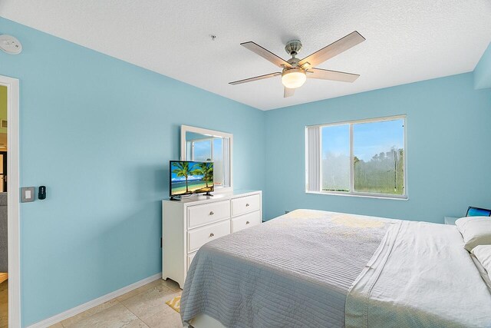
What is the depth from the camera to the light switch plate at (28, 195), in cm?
183.4
